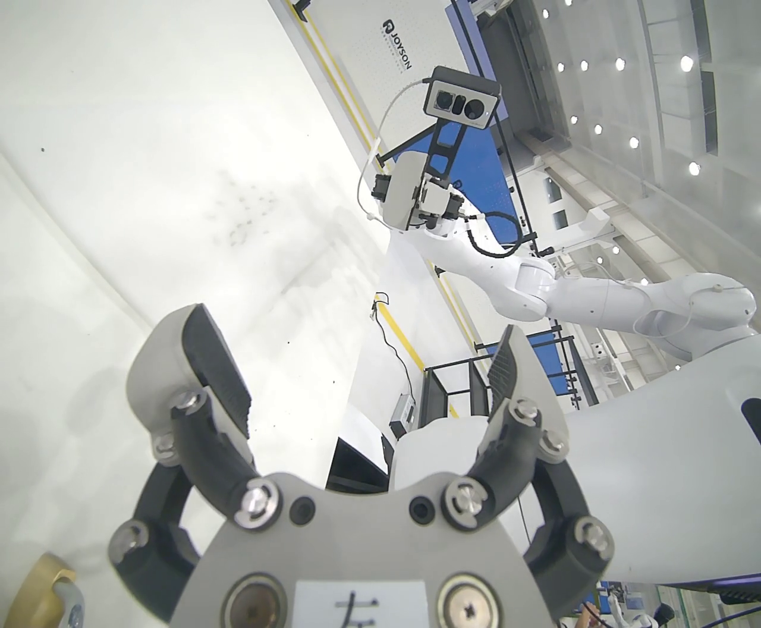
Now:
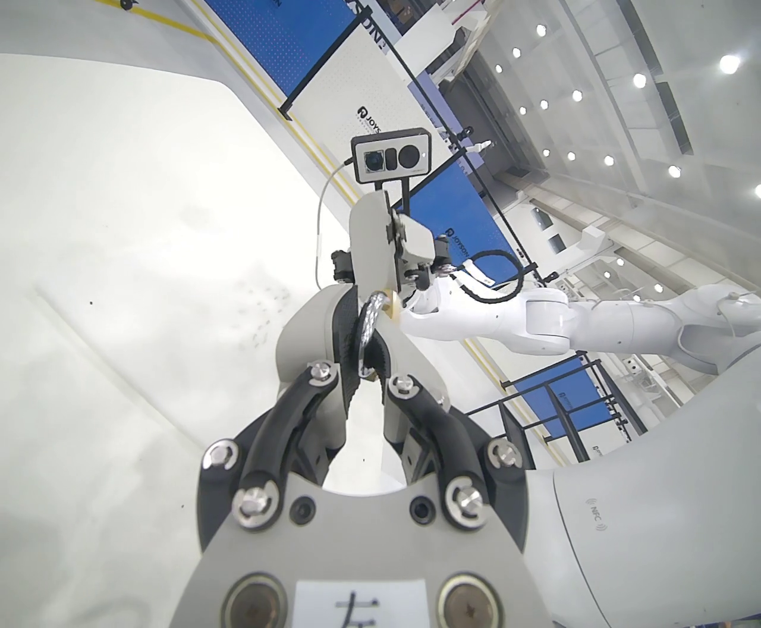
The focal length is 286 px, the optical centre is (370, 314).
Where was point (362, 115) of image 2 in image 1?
[388, 30]
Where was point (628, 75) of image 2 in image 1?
[676, 55]
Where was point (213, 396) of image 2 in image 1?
[179, 285]
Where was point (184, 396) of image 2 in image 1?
[144, 278]
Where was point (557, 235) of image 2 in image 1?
[563, 211]
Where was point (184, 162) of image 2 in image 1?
[172, 19]
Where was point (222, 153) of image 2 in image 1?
[219, 21]
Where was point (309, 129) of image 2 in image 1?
[324, 36]
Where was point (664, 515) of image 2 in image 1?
[608, 476]
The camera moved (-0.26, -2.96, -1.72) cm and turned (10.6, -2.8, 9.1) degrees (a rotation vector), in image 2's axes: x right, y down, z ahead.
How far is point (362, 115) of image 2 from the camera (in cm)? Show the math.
Match in image 1: (388, 30)
Lens distortion: too large to triangulate
Depth by eye ≈ 256.0 cm
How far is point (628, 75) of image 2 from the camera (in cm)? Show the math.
Match in image 1: (676, 55)
Lens distortion: too large to triangulate
Depth by eye ≈ 505.9 cm
